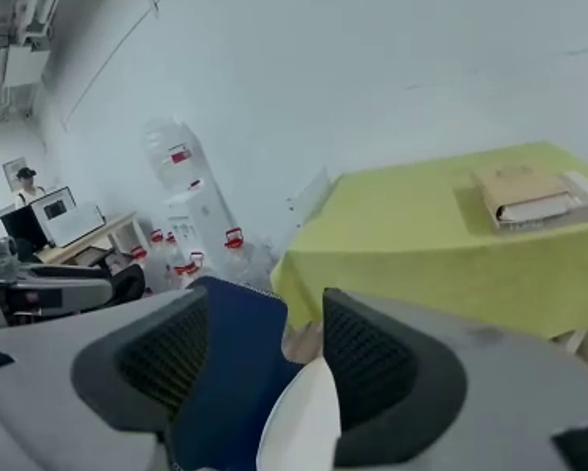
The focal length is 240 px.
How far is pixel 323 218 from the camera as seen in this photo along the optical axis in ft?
2.63

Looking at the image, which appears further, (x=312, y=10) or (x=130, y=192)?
(x=130, y=192)

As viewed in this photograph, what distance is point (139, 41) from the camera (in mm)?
1189

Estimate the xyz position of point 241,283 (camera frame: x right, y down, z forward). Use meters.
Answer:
(-0.342, 0.324, 1.571)

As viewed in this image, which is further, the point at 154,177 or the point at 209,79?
the point at 154,177

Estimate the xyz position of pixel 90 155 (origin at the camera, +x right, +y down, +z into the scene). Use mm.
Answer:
(-2694, -948, 2372)

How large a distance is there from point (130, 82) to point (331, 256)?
83.47 inches

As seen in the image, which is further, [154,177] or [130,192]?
[130,192]

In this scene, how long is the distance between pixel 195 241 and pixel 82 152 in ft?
8.94

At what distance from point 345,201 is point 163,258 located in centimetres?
172.8

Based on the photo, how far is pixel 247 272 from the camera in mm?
1561

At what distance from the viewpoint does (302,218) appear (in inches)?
31.97

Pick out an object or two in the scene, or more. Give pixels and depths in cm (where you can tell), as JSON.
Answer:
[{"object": "chair", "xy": [229, 389], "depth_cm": 56.6}, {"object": "cushion", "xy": [301, 429]}]

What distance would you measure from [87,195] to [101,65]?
243.2cm

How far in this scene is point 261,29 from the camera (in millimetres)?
911

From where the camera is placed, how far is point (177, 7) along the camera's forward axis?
955mm

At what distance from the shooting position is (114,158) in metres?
2.10

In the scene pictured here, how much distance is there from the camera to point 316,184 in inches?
37.38
